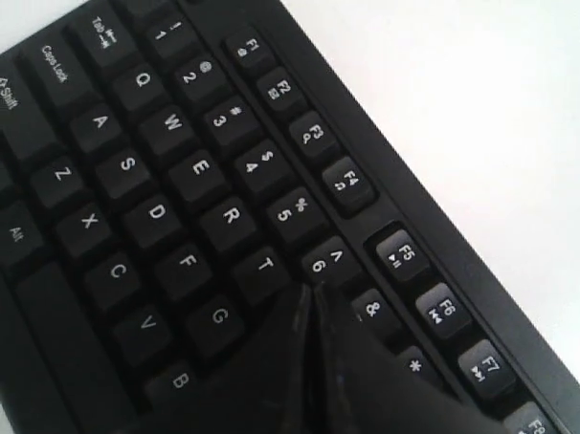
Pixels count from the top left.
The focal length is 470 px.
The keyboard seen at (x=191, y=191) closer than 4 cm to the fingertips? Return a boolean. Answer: false
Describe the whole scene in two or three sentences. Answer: A black keyboard with white lettering sits diagonally across a plain white surface. Its letter, number and function keys are visible, and the surface to the upper right is empty. A dark, blurry gripper reaches in from the bottom edge and hides some of the keys.
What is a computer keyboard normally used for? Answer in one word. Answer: Typing
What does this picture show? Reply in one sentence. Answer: A black computer keyboard lies at an angle on a white surface, with a dark gripper partly covering some of its keys.
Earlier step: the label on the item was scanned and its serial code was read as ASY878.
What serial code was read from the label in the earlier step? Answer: ASY878
